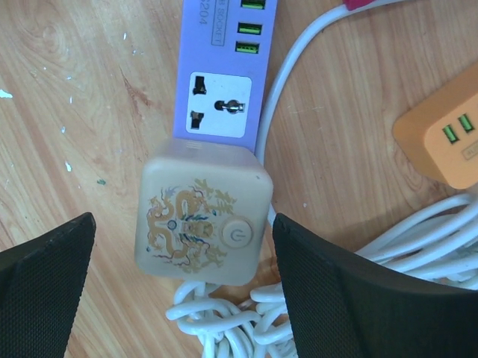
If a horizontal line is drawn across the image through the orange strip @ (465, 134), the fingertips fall below it.
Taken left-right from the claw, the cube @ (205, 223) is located 0.4 inches to the right.
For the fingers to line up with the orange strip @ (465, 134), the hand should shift 6.3 inches to the right.
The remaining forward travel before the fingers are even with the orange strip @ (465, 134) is 2.2 inches.
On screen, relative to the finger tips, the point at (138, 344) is lower.
